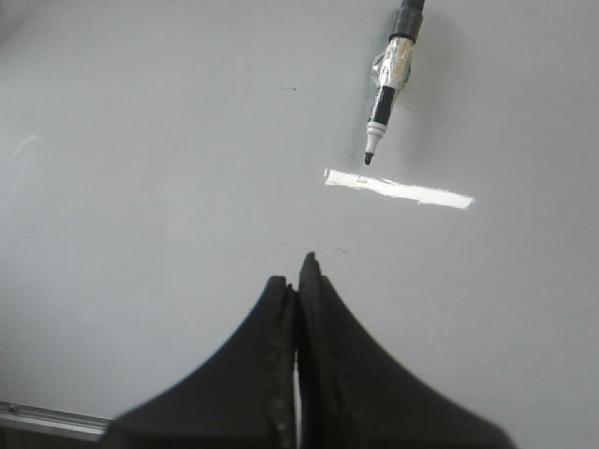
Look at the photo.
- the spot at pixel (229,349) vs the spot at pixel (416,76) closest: the spot at pixel (229,349)
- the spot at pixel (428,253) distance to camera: 14.0 inches
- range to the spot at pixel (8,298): 13.7 inches
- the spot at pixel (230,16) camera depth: 14.1 inches
